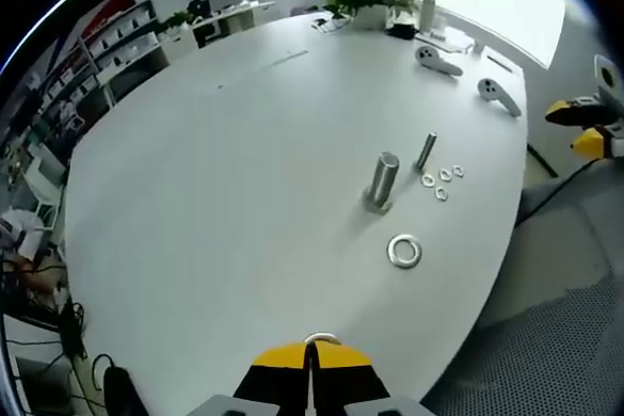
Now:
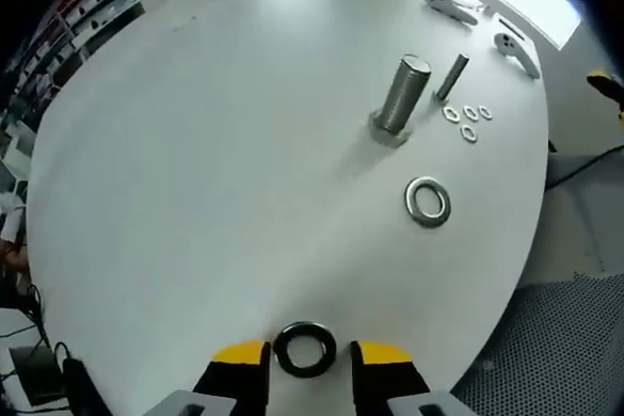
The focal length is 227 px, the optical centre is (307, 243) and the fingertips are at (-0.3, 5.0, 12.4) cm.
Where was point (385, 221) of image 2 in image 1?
[371, 270]
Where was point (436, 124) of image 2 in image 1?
[415, 190]
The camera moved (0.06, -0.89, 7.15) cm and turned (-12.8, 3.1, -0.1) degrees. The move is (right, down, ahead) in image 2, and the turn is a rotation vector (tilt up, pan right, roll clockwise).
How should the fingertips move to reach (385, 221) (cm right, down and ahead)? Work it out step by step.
Same point in image 1: (371, 270)
Lens distortion: small
With the camera's turn undone = (371, 270) rotated by (12.8, -3.1, 0.1) degrees = (358, 219)
Shift in x = 358 − 385 = -27 px
Pixels from centre = 358 − 307 = 51 px
Depth = (focal length × move right − pixels from centre × move ahead) ÷ shift = (227 × 0.06 − 51 × 7.15) ÷ (-27) = (13.62 − 364.65) ÷ (-27) = -351.03 ÷ (-27) = 13.0 cm
Right of the camera ≈ 4.7 cm
Down from the camera ≈ -1.3 cm
Offset = (right, down, depth) − fingertips = (4.7, -1.3, 13.0) − (-0.3, 5.0, 12.4) = (5.0, -6.3, 0.6) cm
Would the fingertips close on that exact spot? no
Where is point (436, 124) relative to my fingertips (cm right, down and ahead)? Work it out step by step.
Same point in image 1: (415, 190)
Lens distortion: too large to triangulate
Depth ≈ 15.2 cm
Right of the camera ≈ 11.2 cm
Down from the camera ≈ -10.3 cm
Offset = (right, down, depth) − fingertips = (11.2, -10.3, 15.2) − (-0.3, 5.0, 12.4) = (11.5, -15.3, 2.8) cm
Would the fingertips close on that exact spot? no
